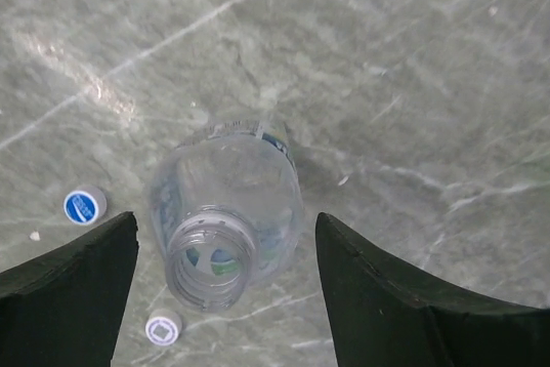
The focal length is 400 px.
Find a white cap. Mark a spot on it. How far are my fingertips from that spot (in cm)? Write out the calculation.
Where the fingertips would meet: at (224, 223), depth ≈ 14.9 cm
White cap: at (162, 328), depth ≈ 34.7 cm
Forward = object depth - fingertip depth = 34.7 - 14.9 = 19.8 cm
Right of the fingertips ≈ -6.1 cm
Down from the fingertips ≈ 11.6 cm
Straight-line distance = sqrt(forward^2 + right^2 + down^2) = sqrt(19.8^2 + (-6.1)^2 + 11.6^2) = 23.7 cm
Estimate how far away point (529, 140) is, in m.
0.292
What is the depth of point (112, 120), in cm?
31.4
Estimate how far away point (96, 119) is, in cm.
31.5
